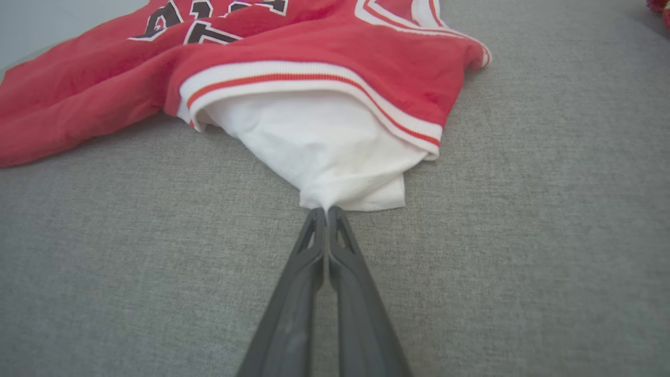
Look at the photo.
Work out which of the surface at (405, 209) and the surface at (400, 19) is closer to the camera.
The closer one is the surface at (405, 209).
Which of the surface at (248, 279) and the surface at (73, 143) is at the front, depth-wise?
Going with the surface at (248, 279).
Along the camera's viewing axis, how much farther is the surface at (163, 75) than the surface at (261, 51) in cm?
The surface at (163, 75) is farther by 2.2 cm.
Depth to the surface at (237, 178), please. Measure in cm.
Roughly 13.2 cm.
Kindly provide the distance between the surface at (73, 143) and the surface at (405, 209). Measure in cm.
Somewhere around 21.1 cm.
